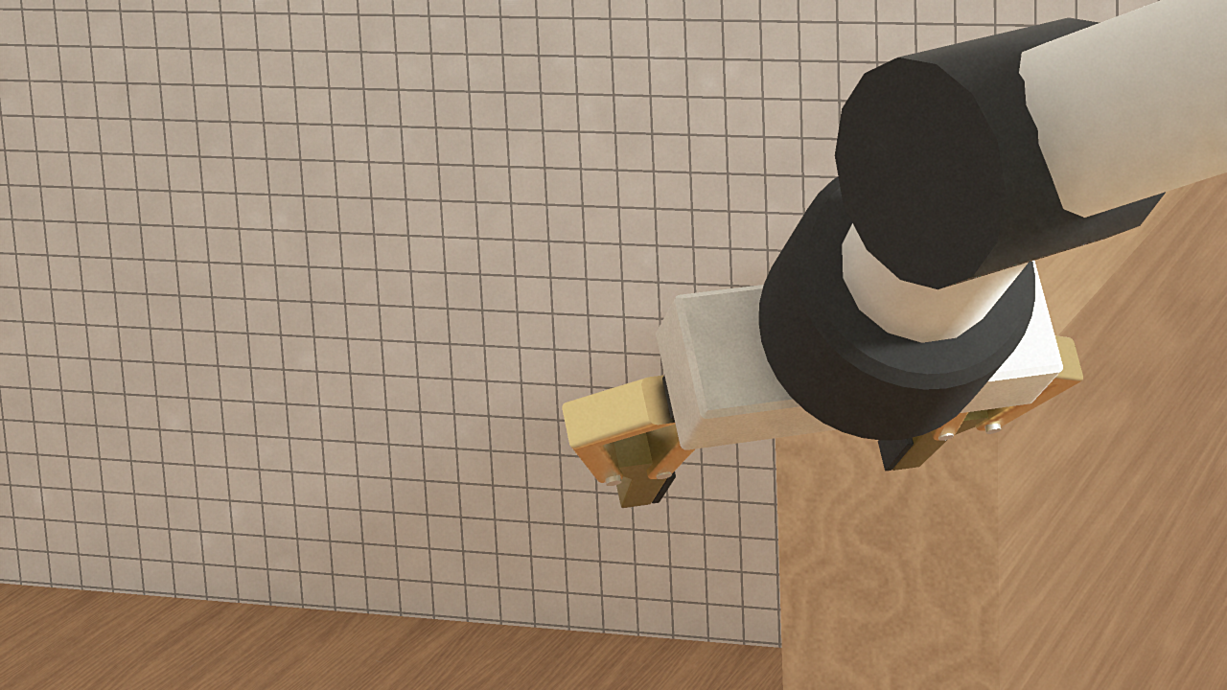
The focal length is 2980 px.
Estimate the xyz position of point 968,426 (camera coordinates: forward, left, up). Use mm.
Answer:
(881, -105, -24)

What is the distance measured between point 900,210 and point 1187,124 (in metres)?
0.073

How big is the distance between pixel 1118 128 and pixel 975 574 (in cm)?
94.0

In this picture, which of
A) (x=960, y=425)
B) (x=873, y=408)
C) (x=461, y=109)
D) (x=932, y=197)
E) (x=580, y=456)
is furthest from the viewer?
(x=461, y=109)

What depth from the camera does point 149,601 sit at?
3.079m

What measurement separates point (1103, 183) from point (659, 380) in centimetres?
18.9

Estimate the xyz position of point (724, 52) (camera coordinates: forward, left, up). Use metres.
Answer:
(2.727, -0.101, 0.268)

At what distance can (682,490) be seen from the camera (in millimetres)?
2870

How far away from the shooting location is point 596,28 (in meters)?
2.759

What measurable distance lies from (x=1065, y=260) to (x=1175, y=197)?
0.559 ft

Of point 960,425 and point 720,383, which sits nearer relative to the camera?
point 720,383

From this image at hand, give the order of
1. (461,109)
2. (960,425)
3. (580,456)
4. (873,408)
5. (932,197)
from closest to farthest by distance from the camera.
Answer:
(932,197)
(873,408)
(580,456)
(960,425)
(461,109)

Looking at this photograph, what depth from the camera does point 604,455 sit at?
82.8 centimetres

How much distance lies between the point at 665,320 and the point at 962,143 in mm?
159

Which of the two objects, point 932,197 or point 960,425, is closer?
point 932,197

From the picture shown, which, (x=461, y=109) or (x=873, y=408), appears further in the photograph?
(x=461, y=109)

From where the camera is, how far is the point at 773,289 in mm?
773

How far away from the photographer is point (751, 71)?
107.27 inches

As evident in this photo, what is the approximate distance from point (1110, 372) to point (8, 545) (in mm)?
1664

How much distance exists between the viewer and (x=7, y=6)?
294.4 centimetres

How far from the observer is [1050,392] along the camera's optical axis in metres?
0.857

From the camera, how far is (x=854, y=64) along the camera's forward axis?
2692 millimetres

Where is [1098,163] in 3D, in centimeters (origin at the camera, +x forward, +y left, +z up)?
(65.4, -10.7, 4.0)
